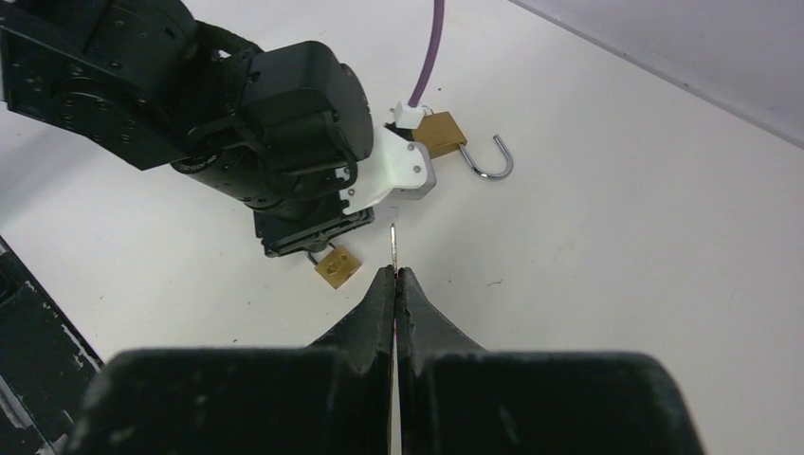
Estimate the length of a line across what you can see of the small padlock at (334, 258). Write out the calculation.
Real size ≈ 3.6 cm
Edges: (319, 274), (345, 248)
Size in pixels = √((345 - 319)² + (274 - 248)²) = 37 px
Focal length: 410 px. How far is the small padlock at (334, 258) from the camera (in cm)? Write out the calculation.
Depth = focal length × real size / size in pixels = 410 × 3.6 / 37 = 39.9 cm
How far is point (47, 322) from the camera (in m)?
0.399
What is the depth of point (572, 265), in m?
0.431
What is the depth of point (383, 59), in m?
0.568
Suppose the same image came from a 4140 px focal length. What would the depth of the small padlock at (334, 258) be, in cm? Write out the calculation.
Depth = focal length × real size / size in pixels = 4140 × 3.6 / 37 = 402.8 cm
